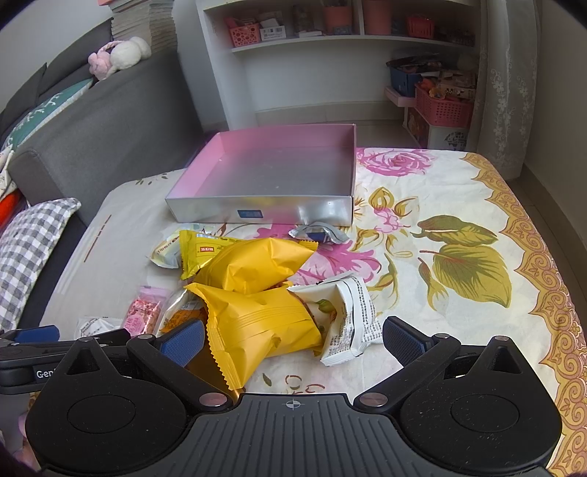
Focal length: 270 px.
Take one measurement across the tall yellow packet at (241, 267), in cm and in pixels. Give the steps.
Physical size ≈ 10.1 cm
Edges: (199, 272), (306, 260)
Size in the image = √((306 − 199)² + (272 − 260)²) = 108 px
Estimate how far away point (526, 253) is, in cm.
26.2
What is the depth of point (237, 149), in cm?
47.7
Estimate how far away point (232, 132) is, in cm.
45.5
